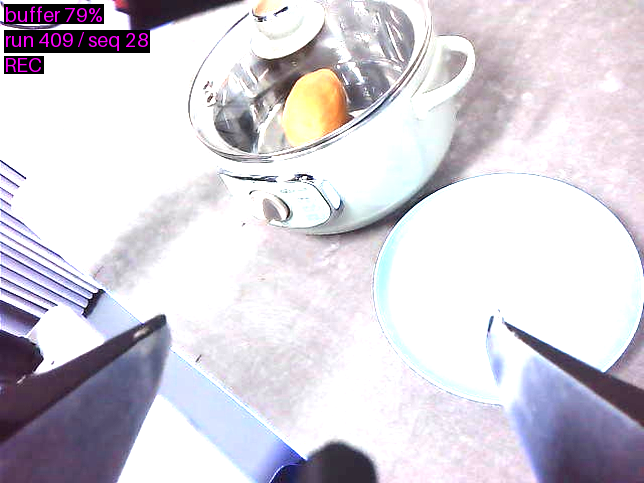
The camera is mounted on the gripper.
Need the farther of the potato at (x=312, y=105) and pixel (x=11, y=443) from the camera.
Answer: The potato at (x=312, y=105), by depth.
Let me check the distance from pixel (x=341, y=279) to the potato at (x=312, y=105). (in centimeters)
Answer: Somewhere around 17.1 centimetres.
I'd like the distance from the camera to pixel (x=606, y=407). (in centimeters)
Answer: Pixel (x=606, y=407) sits about 8.5 centimetres away.
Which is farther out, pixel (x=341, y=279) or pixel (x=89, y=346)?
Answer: Pixel (x=89, y=346) is further.
